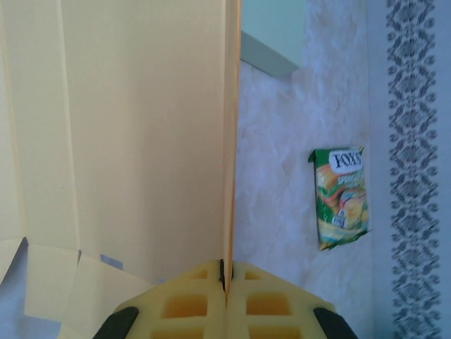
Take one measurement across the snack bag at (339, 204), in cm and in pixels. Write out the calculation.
Actual size ≈ 14.0 cm
Edge pixels: (335, 149), (343, 244)
Size in pixels = √((343 - 335)² + (244 - 149)²) = 95 px
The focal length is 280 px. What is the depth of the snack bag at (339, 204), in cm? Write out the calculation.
Distance from the camera = focal length × actual size / size in pixels = 280 × 14.0 / 95 = 41.3 cm
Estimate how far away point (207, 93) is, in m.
0.12
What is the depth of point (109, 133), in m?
0.17
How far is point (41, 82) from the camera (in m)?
0.18
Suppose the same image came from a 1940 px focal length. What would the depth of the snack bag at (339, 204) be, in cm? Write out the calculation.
Distance from the camera = focal length × actual size / size in pixels = 1940 × 14.0 / 95 = 285.9 cm
